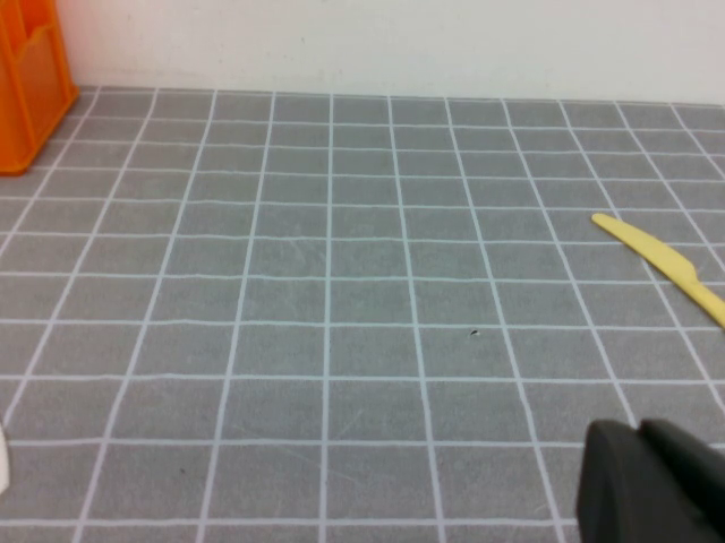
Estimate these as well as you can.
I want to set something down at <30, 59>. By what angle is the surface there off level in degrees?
88
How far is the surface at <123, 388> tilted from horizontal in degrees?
0
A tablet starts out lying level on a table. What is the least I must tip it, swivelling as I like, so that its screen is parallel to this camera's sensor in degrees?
51
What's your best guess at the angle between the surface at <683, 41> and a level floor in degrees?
90
